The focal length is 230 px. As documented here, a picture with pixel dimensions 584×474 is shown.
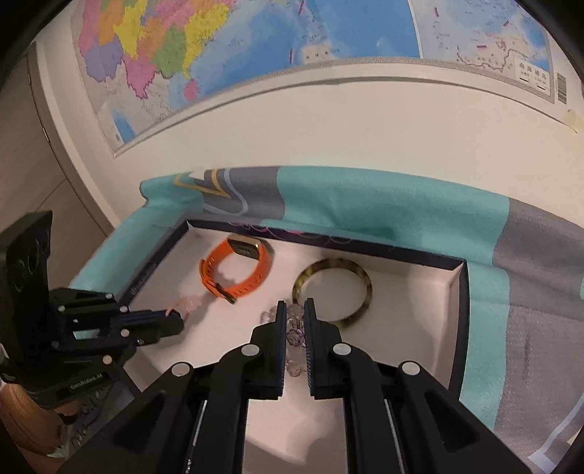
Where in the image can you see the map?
(254, 43)

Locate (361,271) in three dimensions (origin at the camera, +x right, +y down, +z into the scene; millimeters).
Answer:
(53, 15, 169)

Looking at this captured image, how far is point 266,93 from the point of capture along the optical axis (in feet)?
0.637

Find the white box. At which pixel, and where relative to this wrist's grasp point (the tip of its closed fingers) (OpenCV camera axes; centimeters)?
[460, 291], offset (11.3, -1.0, -0.7)

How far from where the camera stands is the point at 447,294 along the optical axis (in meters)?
0.141

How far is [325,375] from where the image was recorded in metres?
0.071

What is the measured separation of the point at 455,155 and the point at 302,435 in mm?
249

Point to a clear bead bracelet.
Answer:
(294,333)

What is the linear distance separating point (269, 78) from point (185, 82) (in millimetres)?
137

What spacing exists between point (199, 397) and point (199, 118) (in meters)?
0.326

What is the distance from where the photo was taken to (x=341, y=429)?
10.3cm

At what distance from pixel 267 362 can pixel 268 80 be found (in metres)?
0.243

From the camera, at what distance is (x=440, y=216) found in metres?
0.177

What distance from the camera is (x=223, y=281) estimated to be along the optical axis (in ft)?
0.683

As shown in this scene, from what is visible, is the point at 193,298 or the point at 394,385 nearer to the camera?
the point at 394,385

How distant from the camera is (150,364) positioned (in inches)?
6.33

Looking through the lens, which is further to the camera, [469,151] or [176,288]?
[176,288]

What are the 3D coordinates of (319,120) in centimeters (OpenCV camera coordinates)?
(2.6, -13.2, 19.5)

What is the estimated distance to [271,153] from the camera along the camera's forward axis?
25.3cm

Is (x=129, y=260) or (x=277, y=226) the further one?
(x=129, y=260)
